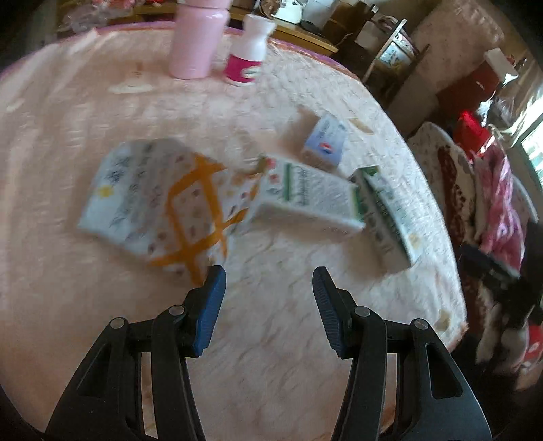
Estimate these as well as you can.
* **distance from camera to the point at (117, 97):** 16.8 centimetres
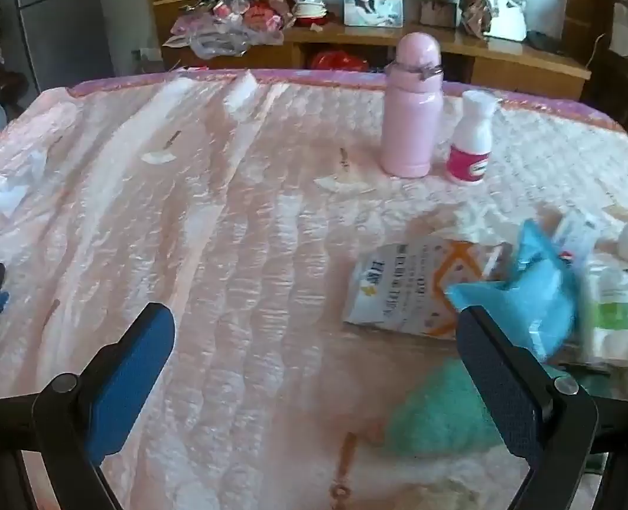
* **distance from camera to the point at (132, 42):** 159.6 centimetres
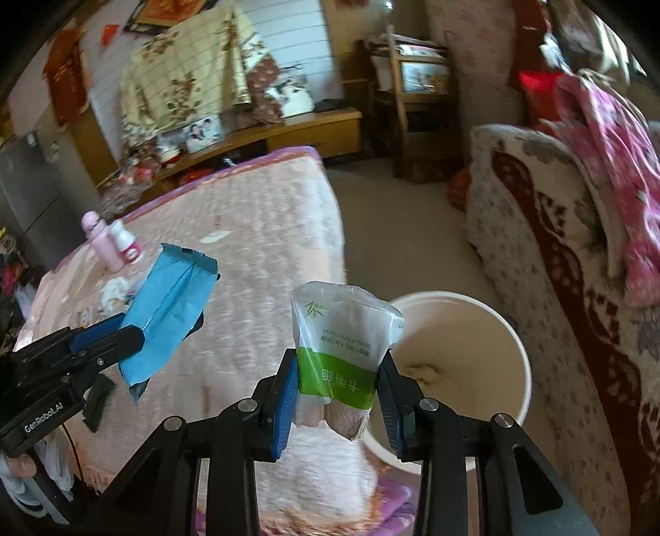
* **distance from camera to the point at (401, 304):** 36.7 centimetres
